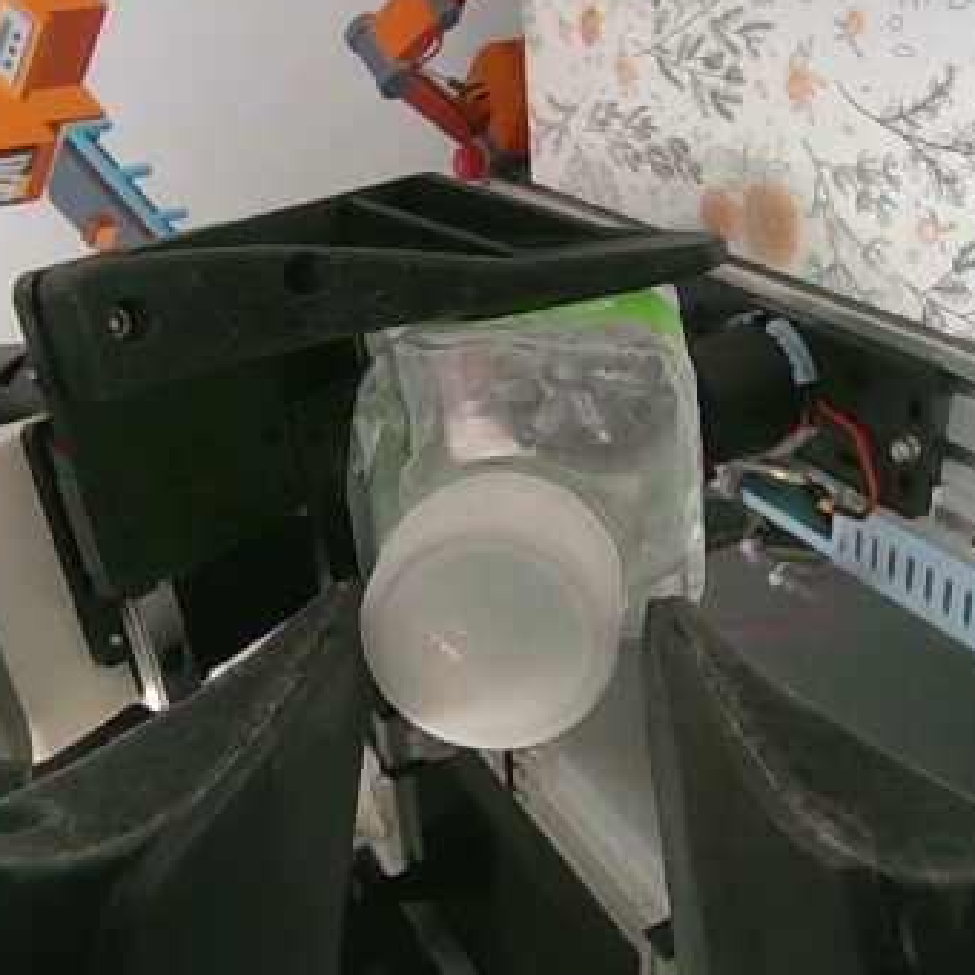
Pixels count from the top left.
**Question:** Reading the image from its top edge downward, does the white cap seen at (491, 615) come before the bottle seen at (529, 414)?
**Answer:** No.

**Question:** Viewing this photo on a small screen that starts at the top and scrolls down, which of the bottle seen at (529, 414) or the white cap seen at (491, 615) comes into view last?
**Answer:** The white cap.

